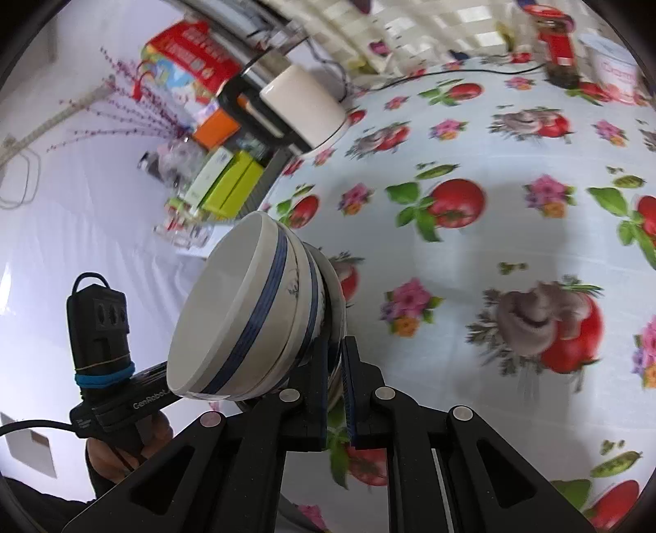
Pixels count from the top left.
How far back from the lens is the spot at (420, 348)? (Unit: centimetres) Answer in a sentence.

Measured from the camera, the spot at (420, 348) is 19.9 cm away.

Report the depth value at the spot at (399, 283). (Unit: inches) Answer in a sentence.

In camera coordinates, the spot at (399, 283) has a depth of 9.4 in.

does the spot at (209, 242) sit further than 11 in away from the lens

yep

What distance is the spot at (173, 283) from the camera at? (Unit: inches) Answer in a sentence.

Relative to the camera, the spot at (173, 283) sits at a depth of 40.5 in.

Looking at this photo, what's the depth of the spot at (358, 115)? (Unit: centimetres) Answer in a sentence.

The depth of the spot at (358, 115) is 45.3 cm.

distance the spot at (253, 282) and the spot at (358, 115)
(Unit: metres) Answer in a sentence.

The distance separating the spot at (253, 282) and the spot at (358, 115) is roughly 0.506 m.

